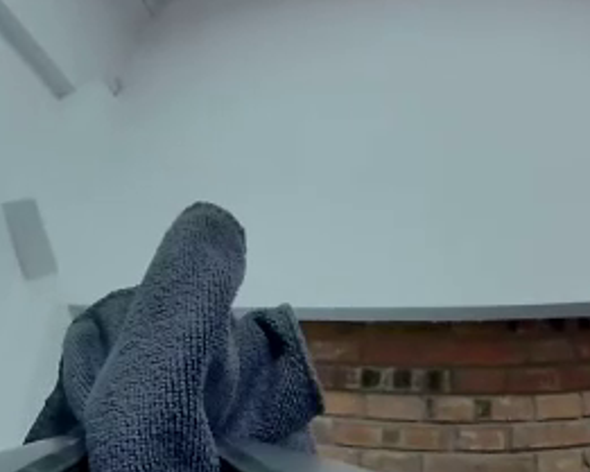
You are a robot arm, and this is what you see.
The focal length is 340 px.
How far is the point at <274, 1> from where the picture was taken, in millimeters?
Around 1438mm.

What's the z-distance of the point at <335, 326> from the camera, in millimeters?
Around 840mm.

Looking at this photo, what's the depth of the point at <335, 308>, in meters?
Around 0.713m.

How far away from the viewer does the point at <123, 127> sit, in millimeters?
Around 1146mm.

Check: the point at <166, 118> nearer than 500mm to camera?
No.

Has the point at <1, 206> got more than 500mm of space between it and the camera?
Yes.

